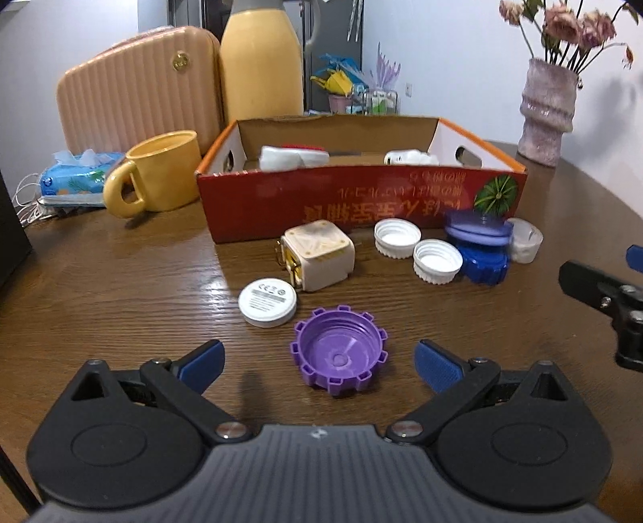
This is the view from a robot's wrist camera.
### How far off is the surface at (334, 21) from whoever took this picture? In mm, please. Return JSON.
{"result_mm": 2146}

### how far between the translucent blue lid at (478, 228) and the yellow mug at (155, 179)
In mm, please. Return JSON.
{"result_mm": 343}

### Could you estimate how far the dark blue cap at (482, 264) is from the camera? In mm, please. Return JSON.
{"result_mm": 220}

